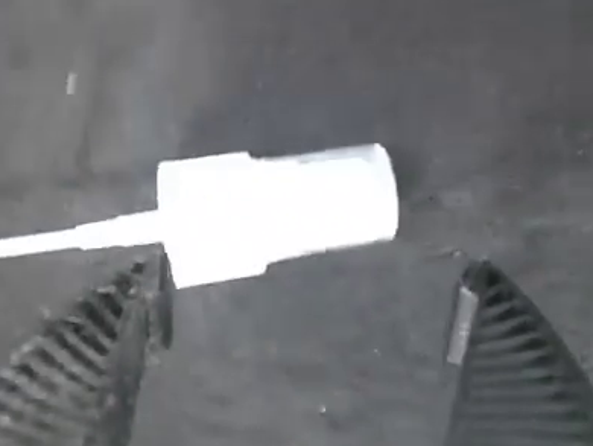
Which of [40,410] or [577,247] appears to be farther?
[577,247]

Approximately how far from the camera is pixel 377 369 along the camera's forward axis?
164mm

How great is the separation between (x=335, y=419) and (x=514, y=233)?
0.203 feet

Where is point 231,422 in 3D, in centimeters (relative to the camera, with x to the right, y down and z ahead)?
(-1.6, 4.8, 17.0)

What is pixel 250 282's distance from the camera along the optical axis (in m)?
0.15

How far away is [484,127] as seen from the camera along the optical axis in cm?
13.5

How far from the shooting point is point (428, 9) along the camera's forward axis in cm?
12.5

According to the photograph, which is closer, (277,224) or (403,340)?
(277,224)

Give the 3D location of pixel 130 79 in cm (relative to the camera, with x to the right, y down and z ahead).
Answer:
(-3.2, -2.8, 13.0)

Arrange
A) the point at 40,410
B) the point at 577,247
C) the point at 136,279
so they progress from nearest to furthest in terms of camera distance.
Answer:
the point at 40,410, the point at 136,279, the point at 577,247

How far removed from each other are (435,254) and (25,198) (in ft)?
0.29

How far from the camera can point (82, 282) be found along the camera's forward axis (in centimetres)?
15.2

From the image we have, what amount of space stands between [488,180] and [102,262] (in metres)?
0.08

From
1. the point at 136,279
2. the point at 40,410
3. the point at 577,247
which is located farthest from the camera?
the point at 577,247

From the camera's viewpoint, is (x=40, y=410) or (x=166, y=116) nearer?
(x=40, y=410)

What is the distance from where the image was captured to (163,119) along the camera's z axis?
0.13 m

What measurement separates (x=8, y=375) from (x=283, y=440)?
0.09 metres

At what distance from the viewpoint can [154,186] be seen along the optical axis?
14.0 cm

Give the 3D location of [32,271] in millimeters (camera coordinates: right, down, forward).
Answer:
(-59, 11, 150)

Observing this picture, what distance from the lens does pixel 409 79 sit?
0.13 metres

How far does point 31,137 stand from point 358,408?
0.10 metres

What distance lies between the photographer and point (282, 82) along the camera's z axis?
0.13 m
